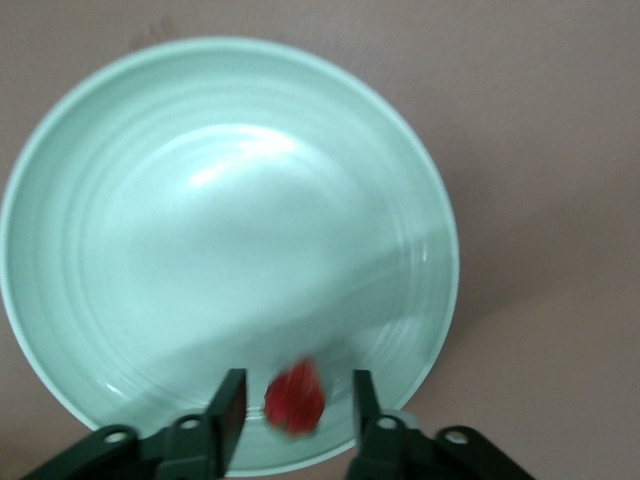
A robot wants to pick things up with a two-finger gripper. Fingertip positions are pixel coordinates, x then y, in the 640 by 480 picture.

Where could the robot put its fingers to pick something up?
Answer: [[241, 396], [343, 390]]

